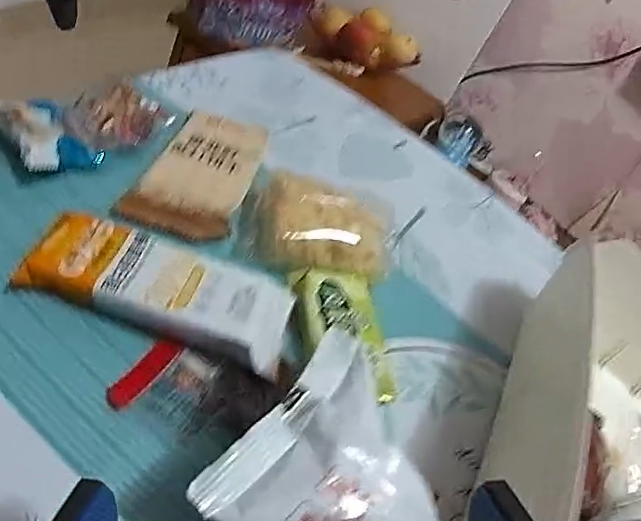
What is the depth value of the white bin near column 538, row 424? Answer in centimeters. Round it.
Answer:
21
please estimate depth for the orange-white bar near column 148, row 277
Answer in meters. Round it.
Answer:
0.23
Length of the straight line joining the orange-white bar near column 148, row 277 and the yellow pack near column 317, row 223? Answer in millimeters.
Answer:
103
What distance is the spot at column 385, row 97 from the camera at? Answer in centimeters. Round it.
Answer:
107
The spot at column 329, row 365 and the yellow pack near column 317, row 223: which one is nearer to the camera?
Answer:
spot at column 329, row 365
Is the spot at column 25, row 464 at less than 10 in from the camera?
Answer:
yep
